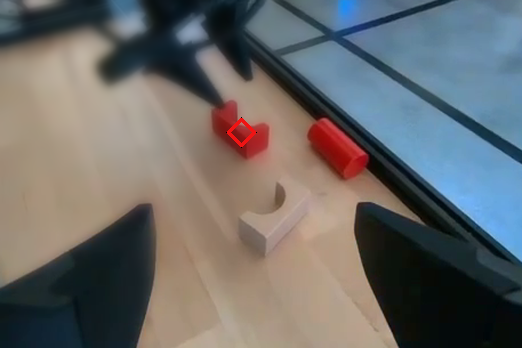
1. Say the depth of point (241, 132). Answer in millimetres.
370 millimetres
